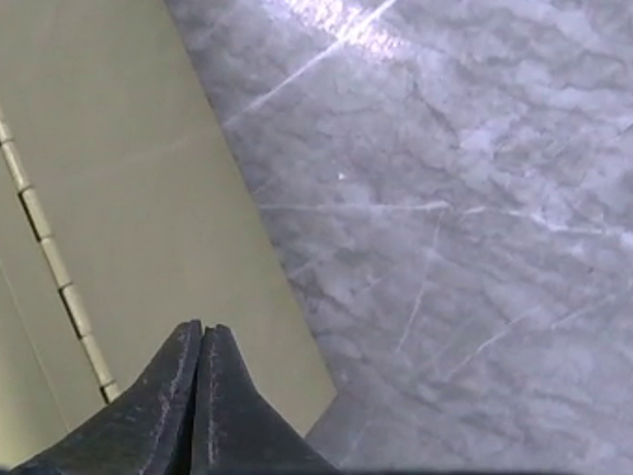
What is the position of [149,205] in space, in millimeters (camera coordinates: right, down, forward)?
(-56, -11, 239)

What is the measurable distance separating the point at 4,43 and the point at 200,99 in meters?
0.138

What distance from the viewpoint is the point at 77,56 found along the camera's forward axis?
0.231m

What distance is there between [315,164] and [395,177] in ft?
0.116

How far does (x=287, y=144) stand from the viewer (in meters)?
0.330

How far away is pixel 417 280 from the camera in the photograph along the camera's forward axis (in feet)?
1.054

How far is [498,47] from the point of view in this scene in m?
0.309

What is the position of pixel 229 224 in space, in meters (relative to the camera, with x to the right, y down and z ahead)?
(-0.036, -0.005, 0.298)

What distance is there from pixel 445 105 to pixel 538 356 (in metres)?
0.111

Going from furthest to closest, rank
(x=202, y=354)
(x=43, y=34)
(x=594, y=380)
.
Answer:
1. (x=594, y=380)
2. (x=43, y=34)
3. (x=202, y=354)

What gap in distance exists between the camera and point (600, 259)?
1.002 feet

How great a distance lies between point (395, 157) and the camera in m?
0.320

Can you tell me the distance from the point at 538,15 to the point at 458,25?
0.031 meters

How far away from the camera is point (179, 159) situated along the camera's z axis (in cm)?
27.8

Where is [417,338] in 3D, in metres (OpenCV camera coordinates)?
(0.043, 0.043, 0.323)

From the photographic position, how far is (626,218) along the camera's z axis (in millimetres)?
303

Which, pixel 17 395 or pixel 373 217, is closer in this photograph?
pixel 17 395

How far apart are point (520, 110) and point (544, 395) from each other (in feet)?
0.384

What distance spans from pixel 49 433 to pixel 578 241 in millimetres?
224

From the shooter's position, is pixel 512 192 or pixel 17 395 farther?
pixel 512 192

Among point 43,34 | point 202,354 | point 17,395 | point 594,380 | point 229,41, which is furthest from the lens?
point 229,41

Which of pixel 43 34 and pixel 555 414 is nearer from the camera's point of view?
pixel 43 34

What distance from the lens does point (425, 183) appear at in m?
0.318
